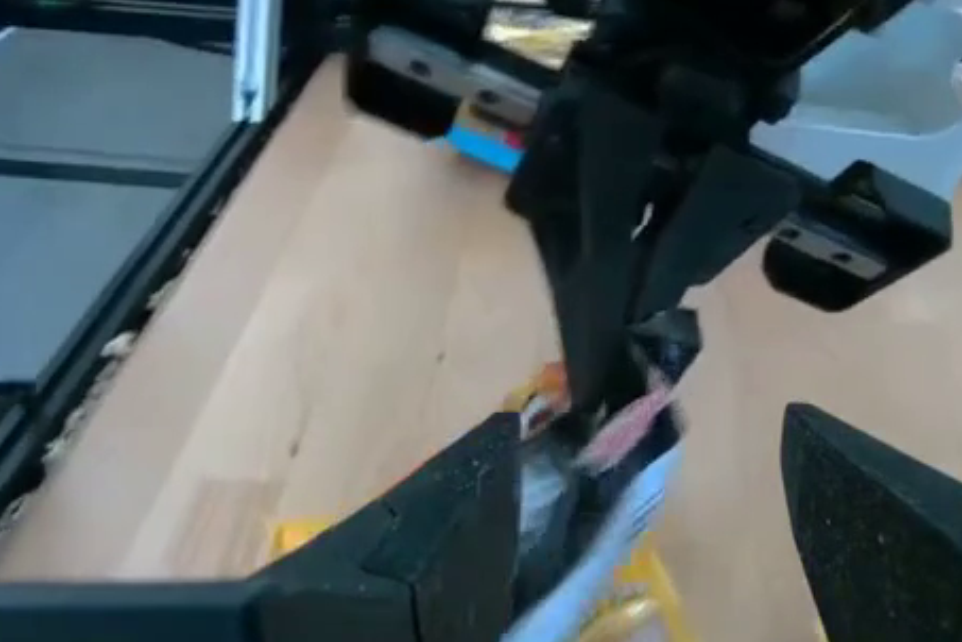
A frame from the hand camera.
**Question:** Fingertips: closer than 3.6 inches to the red-orange packet near (648, 368)?
**Answer:** yep

